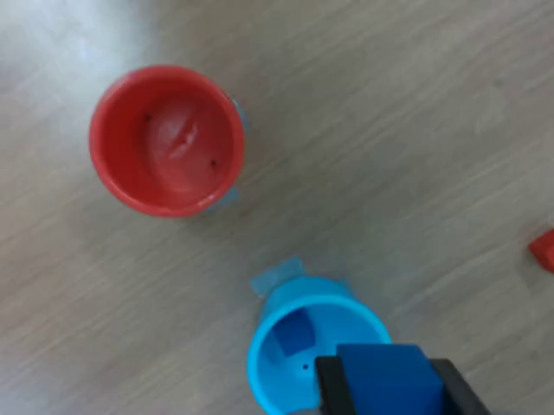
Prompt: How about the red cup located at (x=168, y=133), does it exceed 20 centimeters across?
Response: No

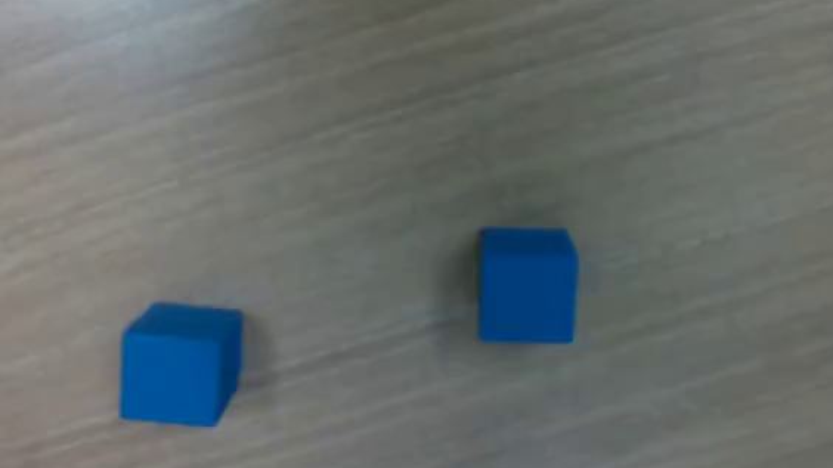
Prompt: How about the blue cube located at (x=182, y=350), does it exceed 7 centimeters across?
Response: No

